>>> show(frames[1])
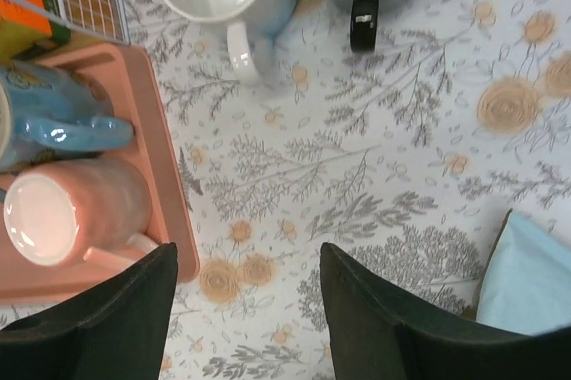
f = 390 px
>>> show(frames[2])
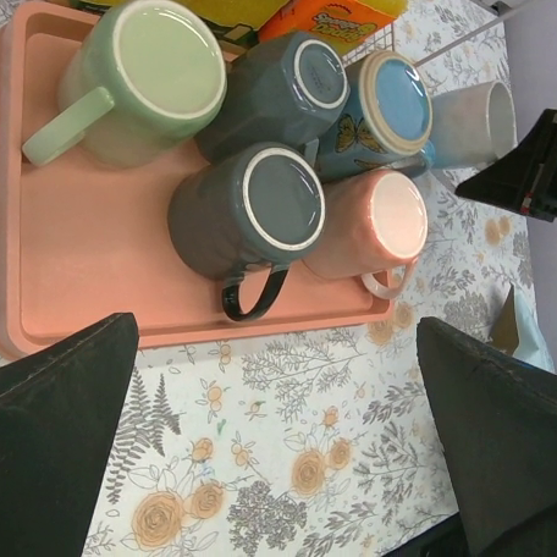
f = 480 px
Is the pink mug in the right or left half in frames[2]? right
